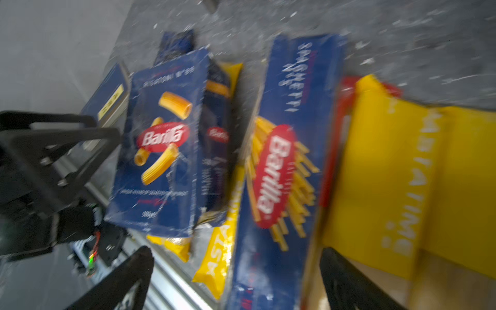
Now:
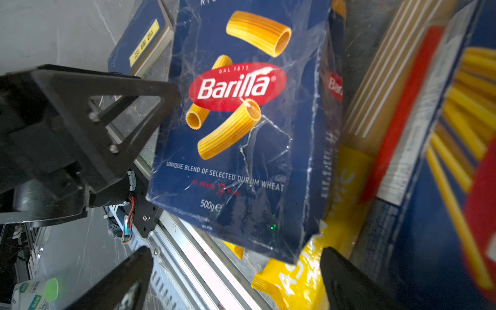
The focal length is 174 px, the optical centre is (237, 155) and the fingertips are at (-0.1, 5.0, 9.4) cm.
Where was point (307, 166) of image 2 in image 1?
[195, 178]
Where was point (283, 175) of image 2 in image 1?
[186, 186]
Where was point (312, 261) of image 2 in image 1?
[225, 245]
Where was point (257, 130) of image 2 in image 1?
[176, 161]
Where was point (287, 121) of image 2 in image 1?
[188, 155]
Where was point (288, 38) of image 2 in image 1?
[190, 109]
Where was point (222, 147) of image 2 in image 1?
[157, 175]
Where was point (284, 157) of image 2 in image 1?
[186, 175]
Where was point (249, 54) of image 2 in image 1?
[171, 117]
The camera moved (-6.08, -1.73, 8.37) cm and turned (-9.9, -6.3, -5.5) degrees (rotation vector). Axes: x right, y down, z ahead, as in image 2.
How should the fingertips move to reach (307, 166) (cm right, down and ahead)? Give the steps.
Same point in image 1: (195, 178)
Lens distortion: small
Without the rotation = (195, 178) rotated by (9.9, 6.3, 5.5) degrees = (214, 145)
Shift in x = 214 − 307 = -93 px
Pixels from centre = 214 − 237 = -23 px
Depth = (focal length × move right − pixels from centre × move ahead) / shift = (174 × (-6.08) − (-23) × 8.37) / (-93) = (-1057.92 − (-192.51)) / (-93) = -865.41 / (-93) = 9.3 cm
Right of the camera = (x − centre x) × depth / focal length = (307 − 237) × 9.3 / 174 = 3.7 cm
Down from the camera = (y − centre y) × depth / focal length = (166 − 155) × 9.3 / 174 = 0.6 cm
From the fingertips = (right, down, depth) − fingertips = (3.7, 0.6, 9.3) − (-0.1, 5.0, 9.4) = (3.8, -4.4, -0.1) cm
Between the fingers? no
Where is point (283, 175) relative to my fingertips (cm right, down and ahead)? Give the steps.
Same point in image 1: (186, 186)
Lens distortion: small
Without the rotation = (186, 186) rotated by (9.9, 6.3, 5.5) degrees = (206, 151)
Shift in x = 206 − 283 = -77 px
Pixels from centre = 206 − 237 = -31 px
Depth = (focal length × move right − pixels from centre × move ahead) / shift = (174 × (-6.08) − (-31) × 8.37) / (-77) = (-1057.92 − (-259.47)) / (-77) = -798.45 / (-77) = 10.4 cm
Right of the camera = (x − centre x) × depth / focal length = (283 − 237) × 10.4 / 174 = 2.7 cm
Down from the camera = (y − centre y) × depth / focal length = (175 − 155) × 10.4 / 174 = 1.2 cm
From the fingertips = (right, down, depth) − fingertips = (2.7, 1.2, 10.4) − (-0.1, 5.0, 9.4) = (2.8, -3.8, 1.0) cm
Between the fingers? no
